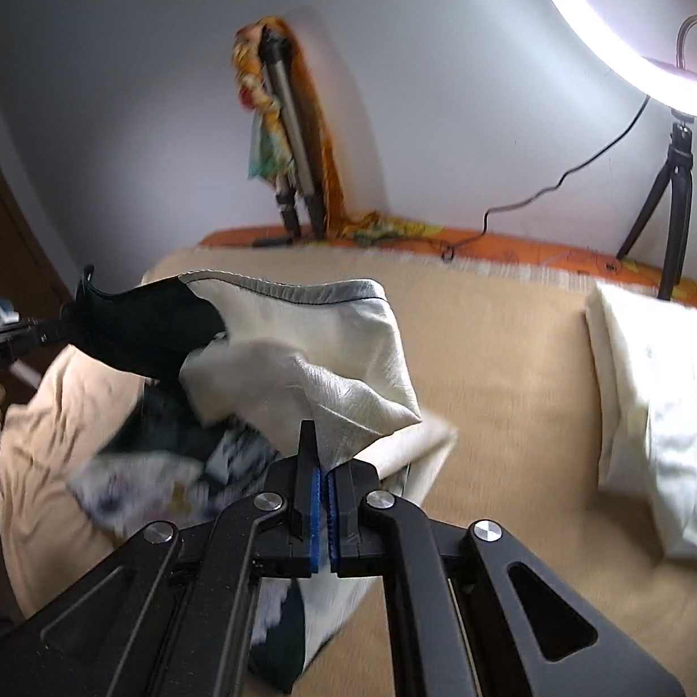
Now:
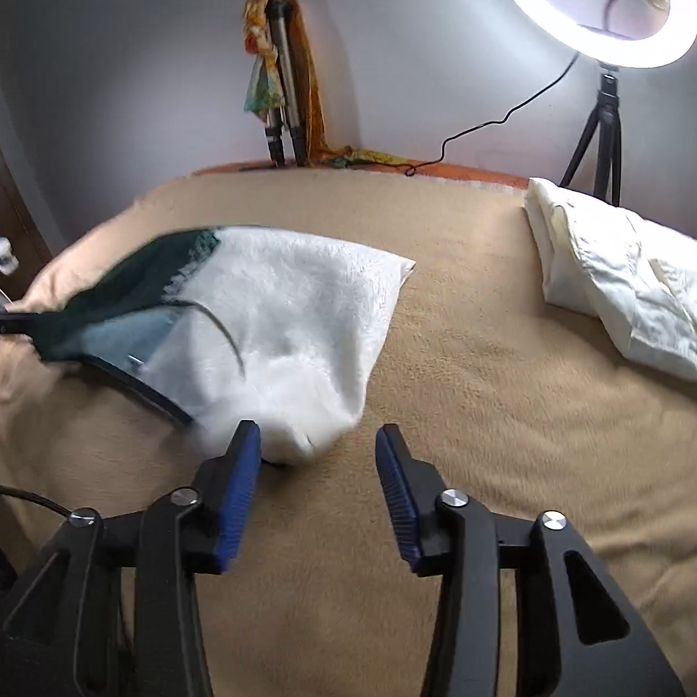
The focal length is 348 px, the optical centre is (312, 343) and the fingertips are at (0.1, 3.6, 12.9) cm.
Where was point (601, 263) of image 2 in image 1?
[671, 449]
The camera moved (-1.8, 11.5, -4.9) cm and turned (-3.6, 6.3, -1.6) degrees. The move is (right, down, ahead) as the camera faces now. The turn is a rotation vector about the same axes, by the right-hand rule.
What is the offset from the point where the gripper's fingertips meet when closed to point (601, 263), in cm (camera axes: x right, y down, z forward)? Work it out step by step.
Match in image 1: (671, 449)
Lens distortion: too large to triangulate
Estimated depth ≈ 18.5 cm
Right of the camera ≈ 21.4 cm
Down from the camera ≈ -5.9 cm
Offset = (right, down, depth) − fingertips = (21.4, -5.9, 18.5) − (0.1, 3.6, 12.9) = (21.3, -9.5, 5.6) cm
Between the fingers? no
